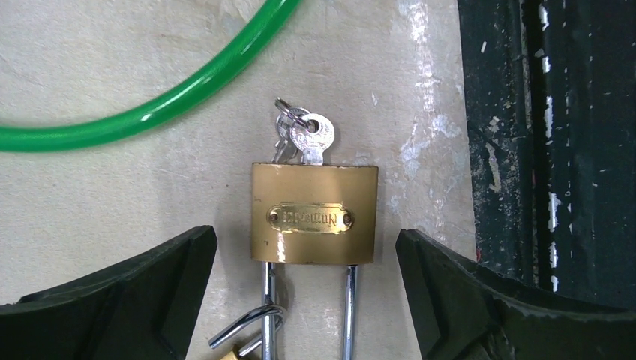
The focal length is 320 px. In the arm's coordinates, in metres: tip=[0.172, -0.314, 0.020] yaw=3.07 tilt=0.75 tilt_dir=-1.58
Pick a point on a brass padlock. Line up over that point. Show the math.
Brass padlock: pixel (314, 202)
Going straight down, the gripper lands at: (306, 234)
Offset right in the image ≈ 0.004 m
Offset up in the image ≈ 0.016 m
Image right, in the arm's axes = (cos(yaw), sin(yaw)) = (cos(3.07), sin(3.07)) = (-0.997, 0.072)
Image up, in the arm's axes = (-sin(yaw), cos(yaw)) = (-0.072, -0.997)
Move = offset right × image right + offset up × image up = 0.004 × (-0.997, 0.072) + 0.016 × (-0.072, -0.997) = (-0.005, -0.016) m
New position = tip + move = (0.172, -0.314) + (-0.005, -0.016) = (0.167, -0.330) m
Distance to move = √((-0.005)² + (-0.016)²) = 0.017 m
Lined up already (within 0.02 m)? 0.017 < 0.02, so yes
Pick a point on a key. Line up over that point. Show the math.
Key: pixel (312, 139)
Going straight down, the gripper lands at: (306, 234)
Offset right in the image ≈ 0.002 m
Offset up in the image ≈ 0.044 m
Image right, in the arm's axes = (cos(yaw), sin(yaw)) = (cos(3.07), sin(3.07)) = (-0.997, 0.072)
Image up, in the arm's axes = (-sin(yaw), cos(yaw)) = (-0.072, -0.997)
Move = offset right × image right + offset up × image up = 0.002 × (-0.997, 0.072) + 0.044 × (-0.072, -0.997) = (-0.005, -0.044) m
New position = tip + move = (0.172, -0.314) + (-0.005, -0.044) = (0.167, -0.358) m
Distance to move = √((-0.005)² + (-0.044)²) = 0.044 m
Lined up already (within 0.02 m)? 0.044 ≥ 0.02, so no
